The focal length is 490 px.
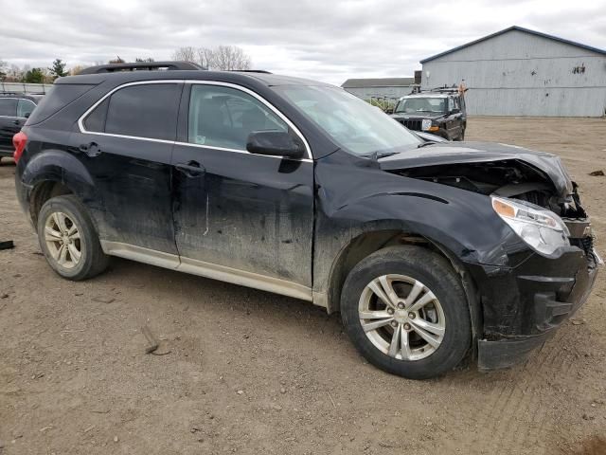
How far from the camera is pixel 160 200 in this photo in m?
3.82

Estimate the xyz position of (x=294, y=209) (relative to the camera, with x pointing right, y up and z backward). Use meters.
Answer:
(-0.06, 0.12, -3.28)

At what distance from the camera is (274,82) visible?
12.1 ft

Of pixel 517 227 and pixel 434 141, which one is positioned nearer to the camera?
pixel 517 227

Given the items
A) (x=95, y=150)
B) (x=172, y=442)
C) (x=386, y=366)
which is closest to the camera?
(x=172, y=442)

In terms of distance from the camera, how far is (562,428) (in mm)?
2654

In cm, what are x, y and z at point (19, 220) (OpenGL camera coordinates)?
(-401, 10, -697)

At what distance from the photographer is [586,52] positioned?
142ft

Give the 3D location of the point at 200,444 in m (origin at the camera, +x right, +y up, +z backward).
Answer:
(-0.53, -1.11, -2.52)

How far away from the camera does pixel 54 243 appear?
4609 millimetres

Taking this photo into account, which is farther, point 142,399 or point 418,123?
point 418,123

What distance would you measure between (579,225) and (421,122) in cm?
1021

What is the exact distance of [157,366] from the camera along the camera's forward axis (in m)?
3.24

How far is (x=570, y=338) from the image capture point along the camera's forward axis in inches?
141

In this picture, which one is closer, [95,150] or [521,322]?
[521,322]

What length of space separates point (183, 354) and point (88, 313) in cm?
110

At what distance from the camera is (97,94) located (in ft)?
14.1

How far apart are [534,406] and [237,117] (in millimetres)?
2712

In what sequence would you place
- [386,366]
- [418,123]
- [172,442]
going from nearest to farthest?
[172,442] → [386,366] → [418,123]

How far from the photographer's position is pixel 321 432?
103 inches

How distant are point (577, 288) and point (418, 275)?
0.93 m

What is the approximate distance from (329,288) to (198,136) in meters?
1.52

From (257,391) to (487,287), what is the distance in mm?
1476
